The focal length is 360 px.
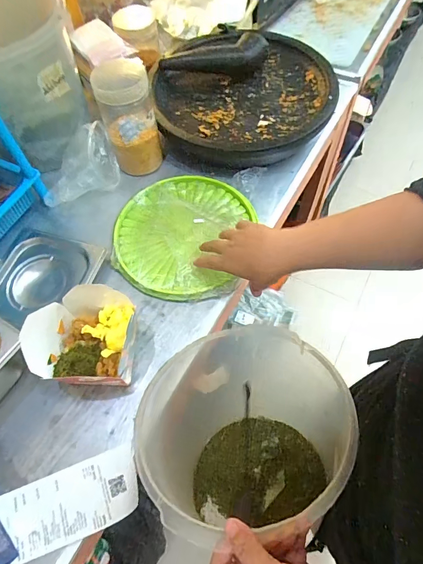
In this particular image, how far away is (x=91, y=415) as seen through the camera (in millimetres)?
487

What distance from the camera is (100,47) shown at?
0.70 metres

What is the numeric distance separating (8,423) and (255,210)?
503 millimetres

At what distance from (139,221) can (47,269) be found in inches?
6.83

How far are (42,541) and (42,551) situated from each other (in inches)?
0.40

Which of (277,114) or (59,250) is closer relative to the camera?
(59,250)

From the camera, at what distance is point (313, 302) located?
1.21m

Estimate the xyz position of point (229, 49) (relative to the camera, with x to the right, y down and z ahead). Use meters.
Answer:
(0.036, -0.480, 0.737)

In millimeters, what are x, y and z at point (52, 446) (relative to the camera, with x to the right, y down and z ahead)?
(-212, 218, 476)

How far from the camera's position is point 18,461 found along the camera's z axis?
469 mm

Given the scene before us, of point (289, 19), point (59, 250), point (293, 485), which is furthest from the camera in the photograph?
point (289, 19)

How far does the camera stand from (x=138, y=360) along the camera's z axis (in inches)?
20.76

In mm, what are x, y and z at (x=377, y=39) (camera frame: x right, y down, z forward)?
(405, -593, 876)

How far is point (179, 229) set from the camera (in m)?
0.62

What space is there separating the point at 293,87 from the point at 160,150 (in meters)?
0.31

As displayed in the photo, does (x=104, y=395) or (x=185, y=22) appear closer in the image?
(x=104, y=395)

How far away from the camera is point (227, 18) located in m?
0.85

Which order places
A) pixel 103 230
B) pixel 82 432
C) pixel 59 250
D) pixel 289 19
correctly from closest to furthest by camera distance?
pixel 82 432
pixel 59 250
pixel 103 230
pixel 289 19

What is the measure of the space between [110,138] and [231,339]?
0.43 m

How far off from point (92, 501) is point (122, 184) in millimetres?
518

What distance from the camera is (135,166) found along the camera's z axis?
0.68 metres

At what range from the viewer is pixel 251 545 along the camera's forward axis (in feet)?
1.01

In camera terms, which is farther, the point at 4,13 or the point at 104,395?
the point at 4,13
